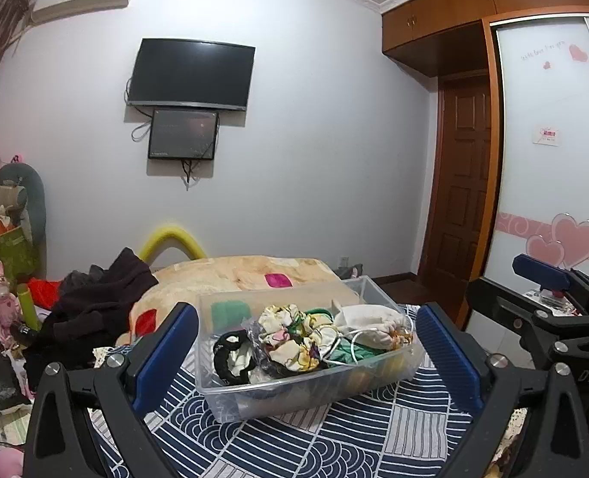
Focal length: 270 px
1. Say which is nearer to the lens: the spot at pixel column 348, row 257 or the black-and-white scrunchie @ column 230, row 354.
the black-and-white scrunchie @ column 230, row 354
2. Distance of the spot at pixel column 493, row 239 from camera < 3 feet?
no
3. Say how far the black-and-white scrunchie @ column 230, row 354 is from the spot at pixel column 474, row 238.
about 6.9 feet
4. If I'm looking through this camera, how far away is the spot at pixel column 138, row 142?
about 4.1 feet
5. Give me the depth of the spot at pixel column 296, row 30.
about 4.6 feet
